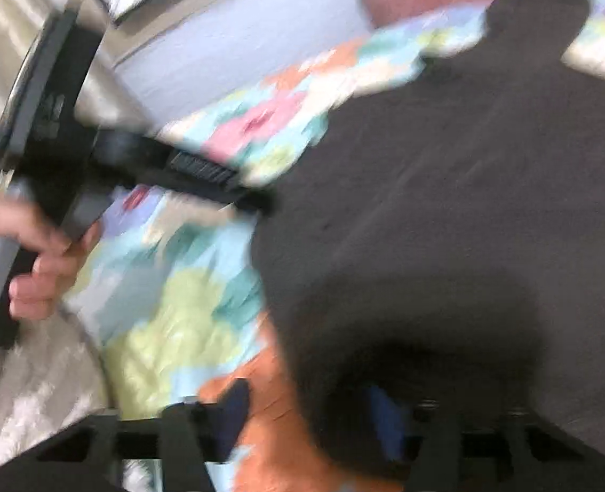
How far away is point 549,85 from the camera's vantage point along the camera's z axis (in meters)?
0.261

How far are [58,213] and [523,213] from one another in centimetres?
24.6

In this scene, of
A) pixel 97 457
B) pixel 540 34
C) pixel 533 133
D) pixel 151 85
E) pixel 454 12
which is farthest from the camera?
pixel 151 85

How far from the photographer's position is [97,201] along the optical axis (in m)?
0.197

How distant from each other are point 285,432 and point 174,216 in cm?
27.2

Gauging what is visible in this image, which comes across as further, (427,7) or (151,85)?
(151,85)

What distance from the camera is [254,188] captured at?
238mm

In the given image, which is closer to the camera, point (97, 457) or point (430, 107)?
point (97, 457)

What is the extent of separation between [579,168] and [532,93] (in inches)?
4.28

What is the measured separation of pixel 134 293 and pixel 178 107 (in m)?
0.837

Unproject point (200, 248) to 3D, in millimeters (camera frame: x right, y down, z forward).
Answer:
(-87, 1, 332)

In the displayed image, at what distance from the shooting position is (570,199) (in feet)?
0.581

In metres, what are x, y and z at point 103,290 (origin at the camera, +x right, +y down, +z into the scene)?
(-0.213, 0.042, 0.386)

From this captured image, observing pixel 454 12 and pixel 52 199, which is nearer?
pixel 52 199

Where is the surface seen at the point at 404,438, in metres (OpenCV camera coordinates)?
(0.025, 0.045, 0.084)

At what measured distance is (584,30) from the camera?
35.2cm

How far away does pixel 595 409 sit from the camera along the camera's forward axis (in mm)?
107

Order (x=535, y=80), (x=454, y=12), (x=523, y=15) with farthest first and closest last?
(x=454, y=12), (x=523, y=15), (x=535, y=80)

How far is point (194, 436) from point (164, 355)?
0.189 metres

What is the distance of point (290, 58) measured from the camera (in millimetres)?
979

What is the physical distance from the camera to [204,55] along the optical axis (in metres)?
0.958

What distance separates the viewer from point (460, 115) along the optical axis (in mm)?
283

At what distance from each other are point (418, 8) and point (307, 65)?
0.255 metres
